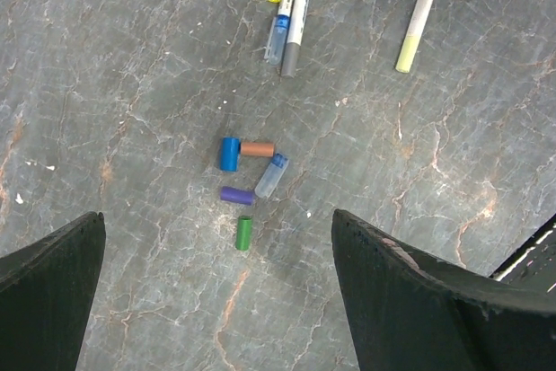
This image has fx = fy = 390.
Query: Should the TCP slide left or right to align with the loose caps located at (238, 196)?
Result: Right.
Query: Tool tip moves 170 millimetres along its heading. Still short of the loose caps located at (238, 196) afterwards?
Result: Nope.
